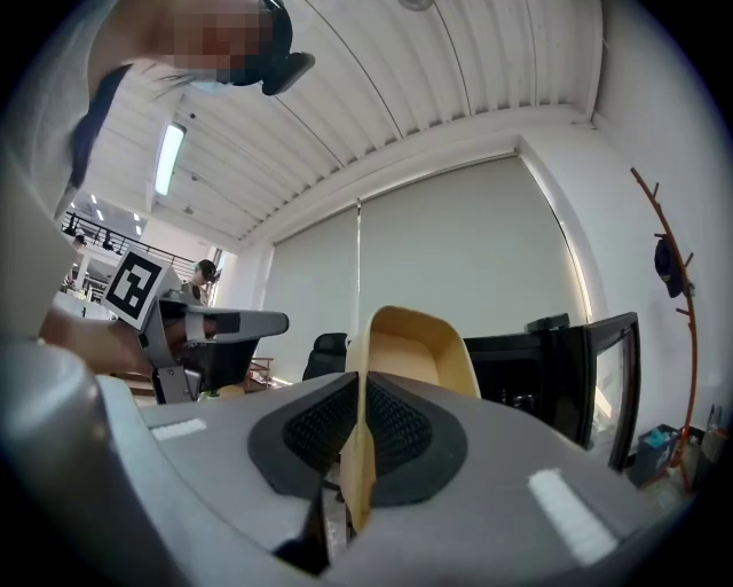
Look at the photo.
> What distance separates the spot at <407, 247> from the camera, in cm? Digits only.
142.0
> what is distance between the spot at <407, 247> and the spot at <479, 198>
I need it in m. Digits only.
0.733
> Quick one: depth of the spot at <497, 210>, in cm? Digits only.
108.0
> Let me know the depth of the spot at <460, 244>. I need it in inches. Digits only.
46.7
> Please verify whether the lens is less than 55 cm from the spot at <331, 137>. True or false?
false
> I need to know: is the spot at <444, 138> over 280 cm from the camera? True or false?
false
